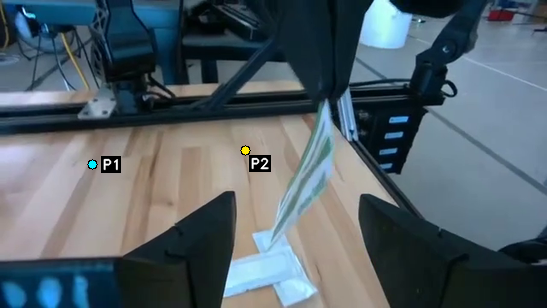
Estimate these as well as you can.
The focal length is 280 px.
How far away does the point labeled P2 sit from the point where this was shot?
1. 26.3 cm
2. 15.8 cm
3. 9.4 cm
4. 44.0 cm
4
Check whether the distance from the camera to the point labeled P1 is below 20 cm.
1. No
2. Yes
1
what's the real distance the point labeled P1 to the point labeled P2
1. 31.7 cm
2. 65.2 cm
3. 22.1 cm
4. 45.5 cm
3
